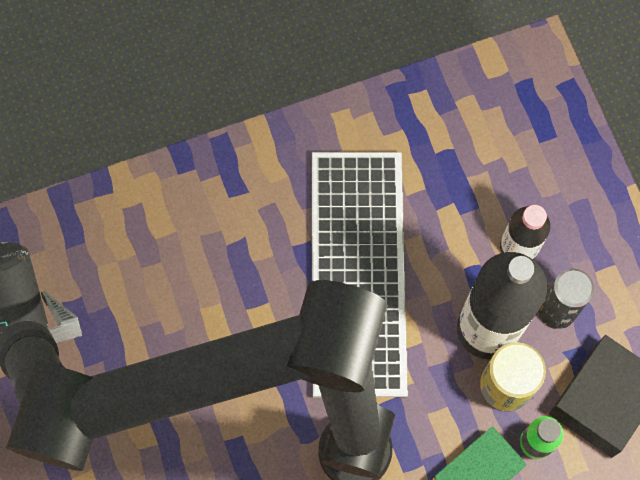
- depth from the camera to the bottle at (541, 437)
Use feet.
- 5.9 ft
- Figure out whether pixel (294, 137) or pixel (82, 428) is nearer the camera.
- Pixel (82, 428)
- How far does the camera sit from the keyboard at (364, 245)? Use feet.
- 6.4 ft
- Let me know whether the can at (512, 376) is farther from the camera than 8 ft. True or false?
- False
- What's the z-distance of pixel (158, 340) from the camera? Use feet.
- 6.4 ft
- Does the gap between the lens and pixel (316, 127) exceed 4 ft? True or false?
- True
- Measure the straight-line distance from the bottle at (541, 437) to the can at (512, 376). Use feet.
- 0.3 ft
